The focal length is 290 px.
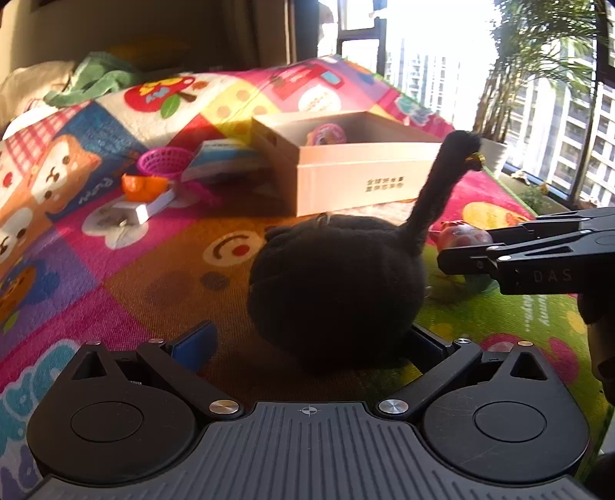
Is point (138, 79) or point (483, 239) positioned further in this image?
point (138, 79)

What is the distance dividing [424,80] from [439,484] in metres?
2.88

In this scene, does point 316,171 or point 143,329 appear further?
point 316,171

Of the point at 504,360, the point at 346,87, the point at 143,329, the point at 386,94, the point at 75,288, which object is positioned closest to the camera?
the point at 504,360

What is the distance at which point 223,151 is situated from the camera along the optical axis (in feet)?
1.04

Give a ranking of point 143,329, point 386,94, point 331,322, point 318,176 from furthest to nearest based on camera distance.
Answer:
1. point 386,94
2. point 318,176
3. point 143,329
4. point 331,322

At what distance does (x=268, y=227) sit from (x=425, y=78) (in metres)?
2.70

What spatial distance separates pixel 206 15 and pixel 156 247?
41.40 inches

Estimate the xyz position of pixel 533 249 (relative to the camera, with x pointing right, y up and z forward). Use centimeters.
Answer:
(12.2, 0.2, 12.0)

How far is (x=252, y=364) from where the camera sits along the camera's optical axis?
0.15m

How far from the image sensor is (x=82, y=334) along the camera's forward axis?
0.15m

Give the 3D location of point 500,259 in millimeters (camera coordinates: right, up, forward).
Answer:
(98, -3, 122)

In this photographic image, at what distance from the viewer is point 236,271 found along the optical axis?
208 millimetres

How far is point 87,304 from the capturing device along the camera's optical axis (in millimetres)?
169

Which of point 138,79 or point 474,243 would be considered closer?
point 474,243

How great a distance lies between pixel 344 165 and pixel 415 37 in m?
2.73

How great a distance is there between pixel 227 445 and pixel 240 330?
11.9cm

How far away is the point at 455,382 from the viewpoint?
0.07 meters

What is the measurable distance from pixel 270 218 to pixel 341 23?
3.42 meters

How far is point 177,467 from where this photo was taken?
4.0 cm

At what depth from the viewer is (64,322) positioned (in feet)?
0.49

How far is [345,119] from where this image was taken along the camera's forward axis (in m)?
0.43

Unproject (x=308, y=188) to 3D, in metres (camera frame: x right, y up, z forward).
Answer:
(0.001, 0.060, 0.261)
